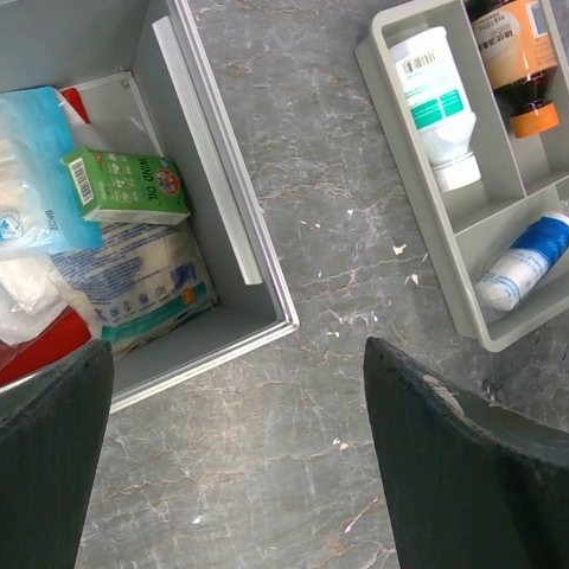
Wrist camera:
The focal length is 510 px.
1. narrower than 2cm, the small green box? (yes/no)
no
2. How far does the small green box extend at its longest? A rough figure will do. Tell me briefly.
End to end, the small green box spans about 6cm.
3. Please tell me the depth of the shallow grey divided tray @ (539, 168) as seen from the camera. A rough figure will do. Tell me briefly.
In camera coordinates, the shallow grey divided tray @ (539, 168) has a depth of 40cm.
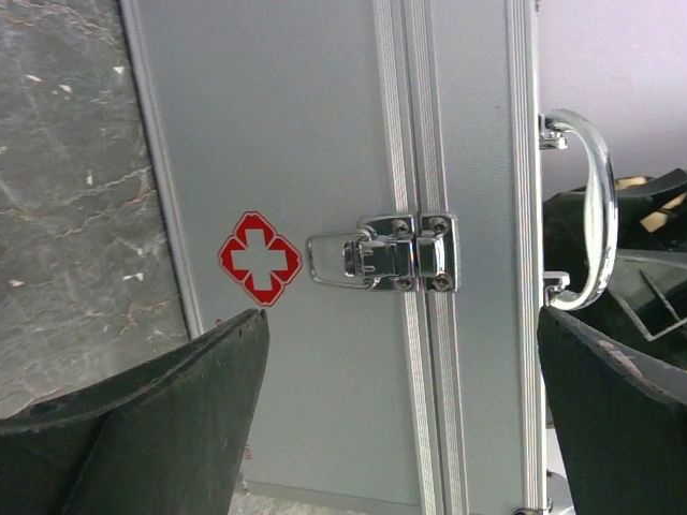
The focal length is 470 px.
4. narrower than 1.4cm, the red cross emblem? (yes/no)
no
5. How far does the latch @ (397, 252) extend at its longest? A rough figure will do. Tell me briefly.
End to end, the latch @ (397, 252) spans about 6cm.
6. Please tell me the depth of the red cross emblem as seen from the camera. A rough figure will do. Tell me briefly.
In camera coordinates, the red cross emblem has a depth of 20cm.
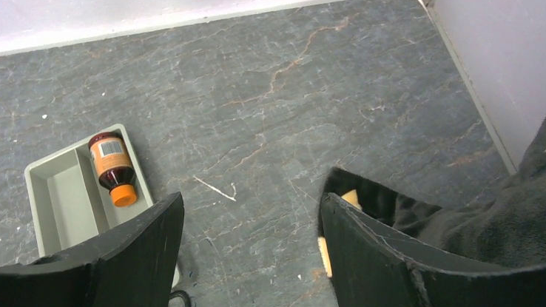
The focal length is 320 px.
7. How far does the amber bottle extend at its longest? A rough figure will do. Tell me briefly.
End to end, the amber bottle spans about 10cm.
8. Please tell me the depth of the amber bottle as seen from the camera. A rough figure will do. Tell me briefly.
In camera coordinates, the amber bottle has a depth of 41cm.
